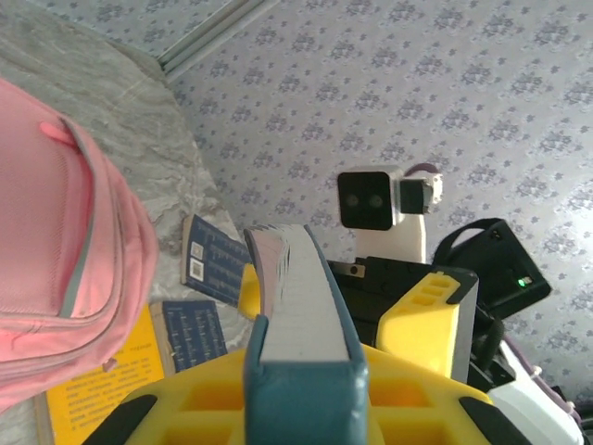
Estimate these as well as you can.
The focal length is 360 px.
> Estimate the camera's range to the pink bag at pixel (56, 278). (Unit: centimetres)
28.2 cm
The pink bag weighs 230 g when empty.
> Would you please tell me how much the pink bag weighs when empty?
The pink bag weighs 230 g when empty.
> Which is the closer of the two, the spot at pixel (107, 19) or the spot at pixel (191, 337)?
the spot at pixel (191, 337)
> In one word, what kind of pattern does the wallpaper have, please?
Floral
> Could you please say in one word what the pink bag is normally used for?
Carrying
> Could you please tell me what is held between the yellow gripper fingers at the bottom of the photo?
A book
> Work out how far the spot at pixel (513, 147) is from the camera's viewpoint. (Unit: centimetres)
67.0 cm
